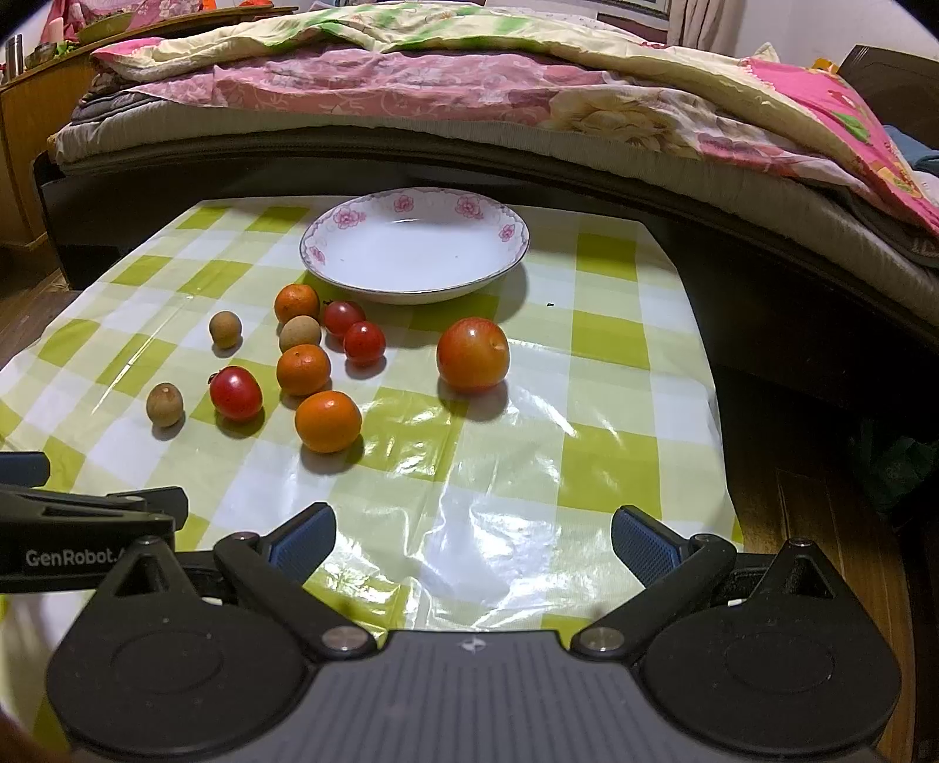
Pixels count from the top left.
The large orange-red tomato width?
0.041 m
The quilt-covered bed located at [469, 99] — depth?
0.319 m
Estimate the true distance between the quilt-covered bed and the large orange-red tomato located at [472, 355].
0.259 m
